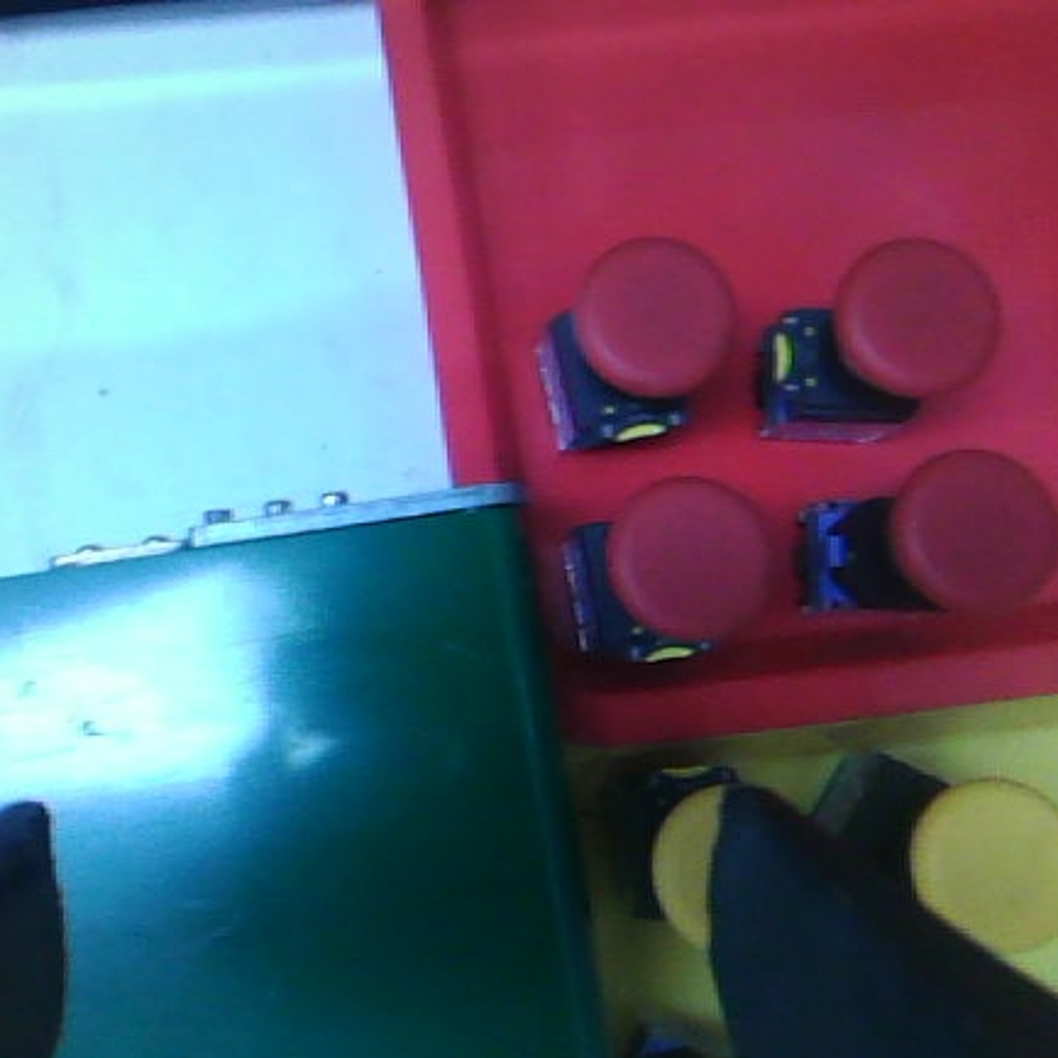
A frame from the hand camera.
closer: the red button at (658, 306) or the red tray = the red button
distance between the red button at (658, 306) and the red tray at (788, 135) = 124 mm
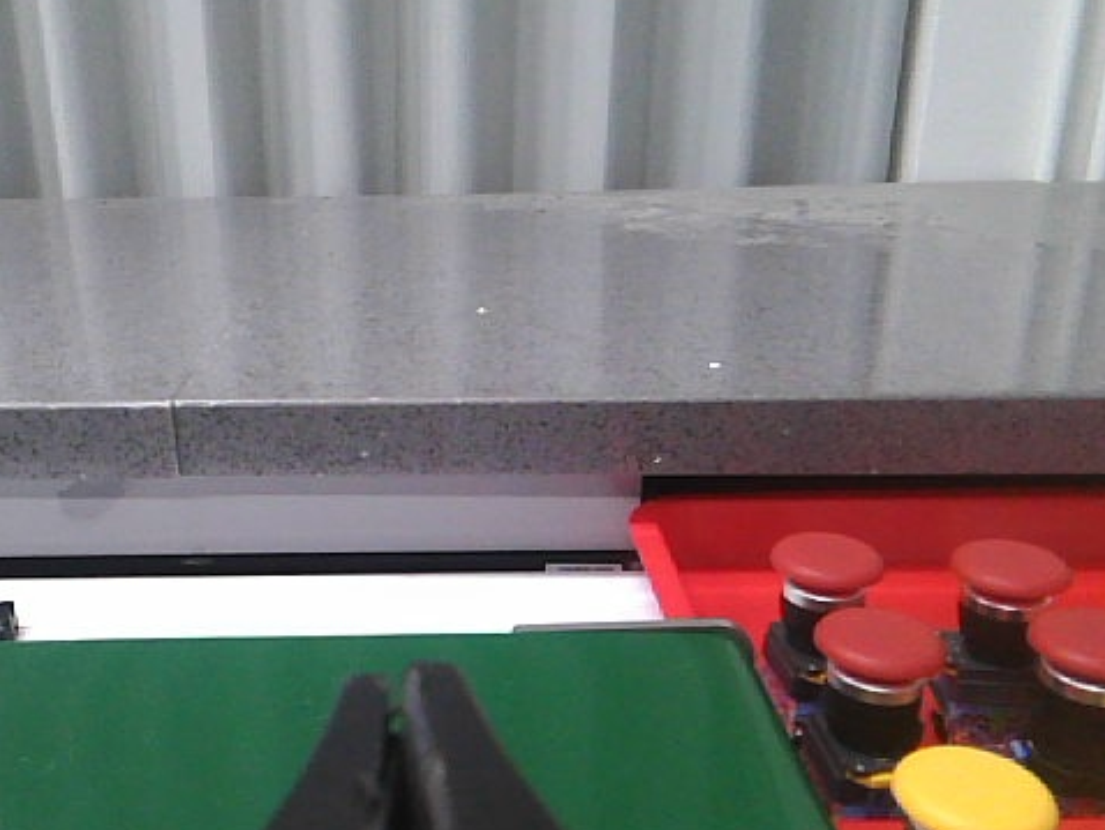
closer: the red button at (877, 646) or the red tray = the red button
distance between the red button at (877, 646) and the red tray at (703, 544) = 198 mm
